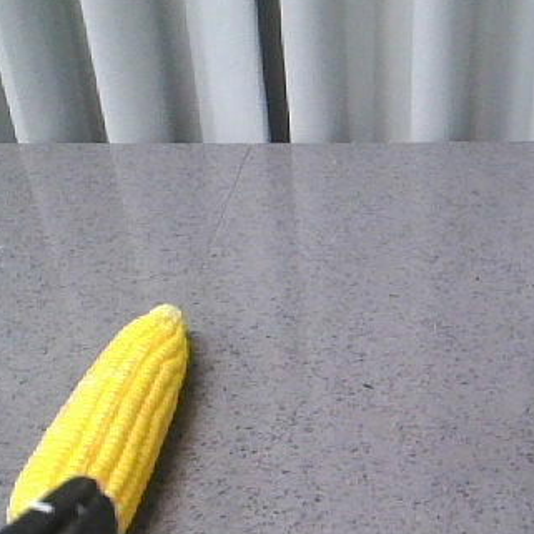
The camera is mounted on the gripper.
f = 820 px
jaw tip to the corn distance - 0.275 meters
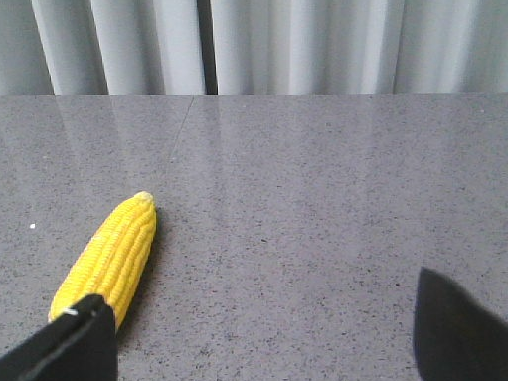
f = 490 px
jaw tip to the corn distance - 0.274 meters
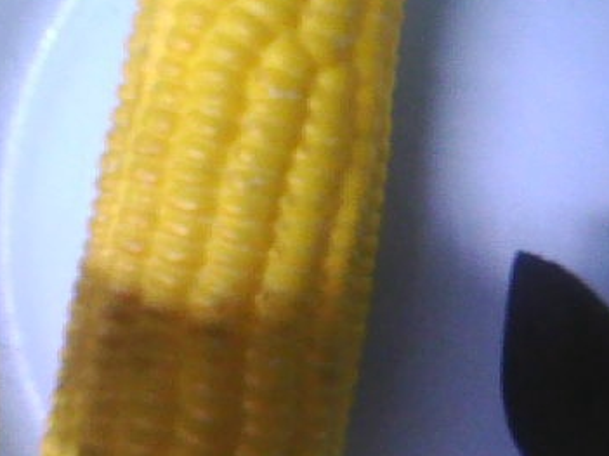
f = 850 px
jaw tip to the corn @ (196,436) distance - 0.017 meters
